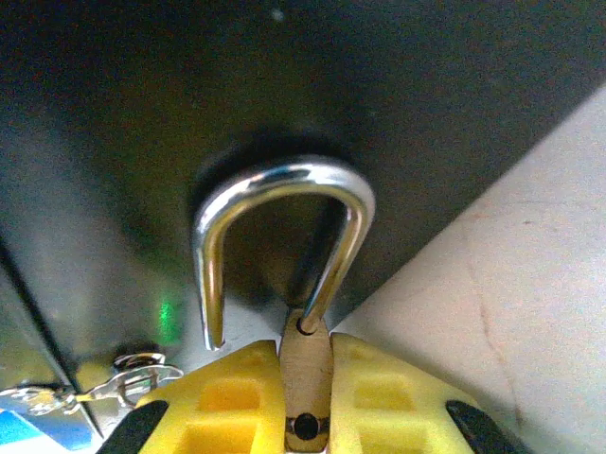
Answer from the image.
The distance of the padlock at (306, 388) from point (120, 327) is about 2in.
The distance of point (181, 181) from point (263, 262) is about 1in.
The distance of point (156, 410) from point (107, 240) is about 1in.
The estimated depth of the padlock at (306, 388) from the camera is 3in.
Looking at point (120, 327) and point (107, 240), the camera sits closer to point (107, 240).
The depth of point (263, 262) is 3in.
From where the picture was taken, point (194, 285) is about 3in away.
Along the camera's viewing axis, point (181, 181) is 2in out.
